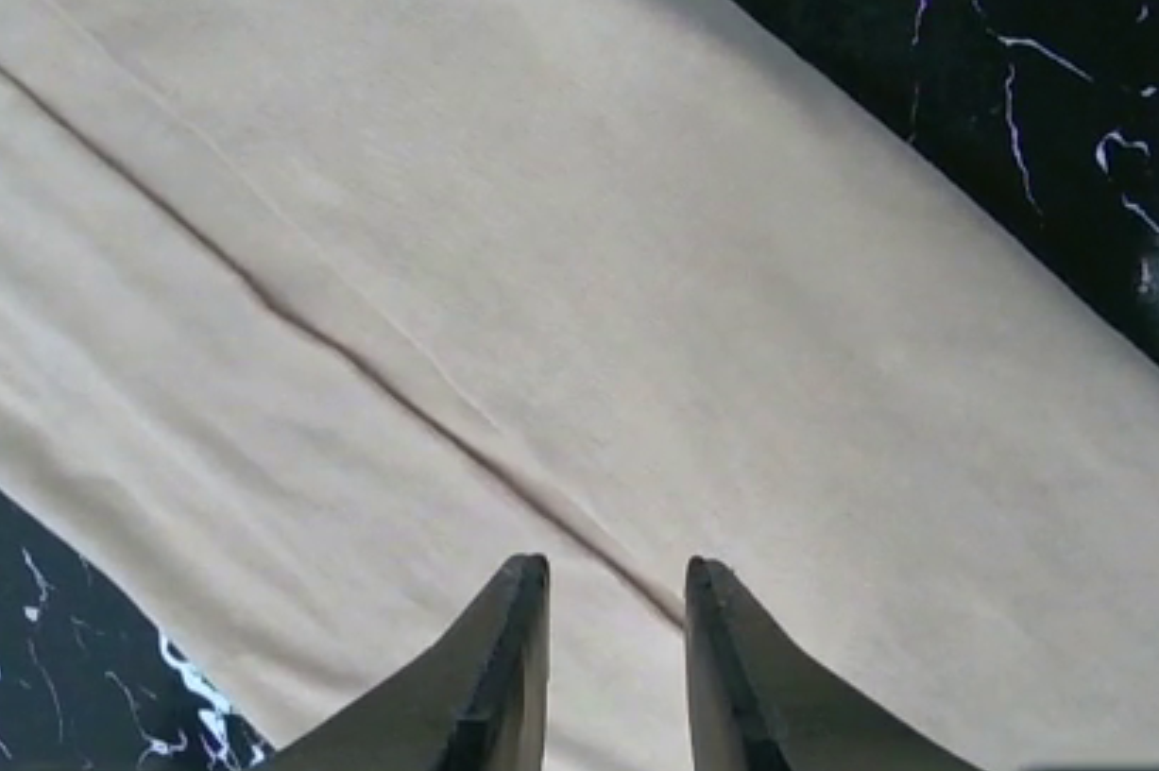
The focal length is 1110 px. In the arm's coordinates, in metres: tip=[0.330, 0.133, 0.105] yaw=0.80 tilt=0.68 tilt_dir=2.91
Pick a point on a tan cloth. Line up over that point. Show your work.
Tan cloth: at (304, 188)
Going straight down, the gripper lands at: (787, 411)
Error right in the picture ≈ -0.113 m
Error up in the picture ≈ 0.043 m
Picture right, in the arm's axes = (cos(yaw), sin(yaw)) = (cos(0.80), sin(0.80)) = (0.697, 0.717)
Picture up, in the arm's axes = (-sin(yaw), cos(yaw)) = (-0.717, 0.697)
Move = error right * picture right + error up * picture up = -0.113 * (0.697, 0.717) + 0.043 * (-0.717, 0.697) = (-0.110, -0.051) m
Target = tip + move = (0.330, 0.133) + (-0.110, -0.051) = (0.220, 0.082) m
Distance to move = sqrt((-0.110)^2 + (-0.051)^2) = 0.121 m
Lined up before the move (within 0.02 m)? 0.121 >= 0.02, so no
